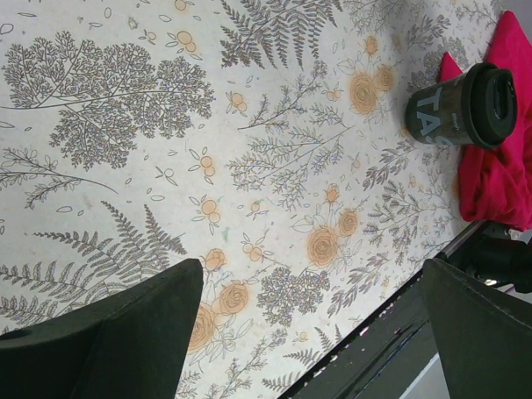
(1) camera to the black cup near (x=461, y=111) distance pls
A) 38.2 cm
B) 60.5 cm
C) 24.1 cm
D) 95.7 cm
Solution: A)
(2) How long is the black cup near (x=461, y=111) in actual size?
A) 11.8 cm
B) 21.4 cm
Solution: A)
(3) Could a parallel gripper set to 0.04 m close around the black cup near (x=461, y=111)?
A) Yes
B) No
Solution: B)
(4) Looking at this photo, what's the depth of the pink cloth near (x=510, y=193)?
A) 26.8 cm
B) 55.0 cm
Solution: B)
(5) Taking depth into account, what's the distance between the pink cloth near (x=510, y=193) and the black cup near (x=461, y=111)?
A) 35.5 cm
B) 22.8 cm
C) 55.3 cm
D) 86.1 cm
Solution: B)
